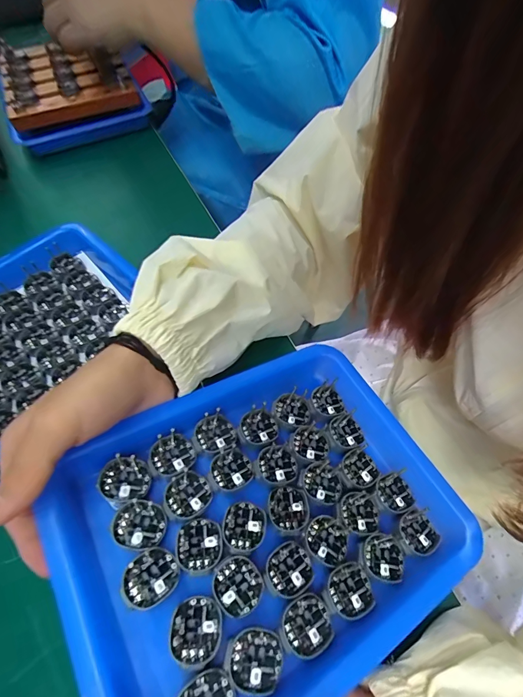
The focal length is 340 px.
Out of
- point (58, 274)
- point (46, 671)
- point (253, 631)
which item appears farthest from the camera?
point (58, 274)

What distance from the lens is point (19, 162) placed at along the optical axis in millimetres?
446

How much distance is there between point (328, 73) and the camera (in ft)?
1.20

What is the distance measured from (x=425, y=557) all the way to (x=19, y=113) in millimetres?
593

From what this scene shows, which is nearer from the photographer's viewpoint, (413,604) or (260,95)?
(413,604)

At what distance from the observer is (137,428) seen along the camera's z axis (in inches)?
8.24

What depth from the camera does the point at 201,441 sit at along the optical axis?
22.4 cm

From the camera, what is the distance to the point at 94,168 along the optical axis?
0.49m

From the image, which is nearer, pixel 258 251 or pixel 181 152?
pixel 258 251

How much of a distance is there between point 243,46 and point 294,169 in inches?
7.66

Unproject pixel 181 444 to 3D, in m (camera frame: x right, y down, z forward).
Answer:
(-0.051, 0.063, 0.220)

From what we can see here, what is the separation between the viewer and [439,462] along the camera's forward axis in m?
0.33

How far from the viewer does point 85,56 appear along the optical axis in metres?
0.47

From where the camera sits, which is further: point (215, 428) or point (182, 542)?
point (215, 428)

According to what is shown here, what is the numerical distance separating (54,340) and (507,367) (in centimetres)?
34.3

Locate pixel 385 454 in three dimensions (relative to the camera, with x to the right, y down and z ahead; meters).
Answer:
(0.089, 0.077, 0.238)

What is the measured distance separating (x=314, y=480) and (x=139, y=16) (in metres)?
0.62

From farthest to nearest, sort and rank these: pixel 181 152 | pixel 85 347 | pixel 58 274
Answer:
pixel 181 152
pixel 58 274
pixel 85 347

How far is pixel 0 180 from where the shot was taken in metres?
0.45

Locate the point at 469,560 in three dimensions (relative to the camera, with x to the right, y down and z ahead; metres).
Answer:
(0.121, 0.124, 0.187)

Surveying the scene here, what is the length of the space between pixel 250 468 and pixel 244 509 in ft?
0.08

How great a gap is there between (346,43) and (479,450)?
16.25 inches

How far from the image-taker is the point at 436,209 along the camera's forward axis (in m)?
0.18
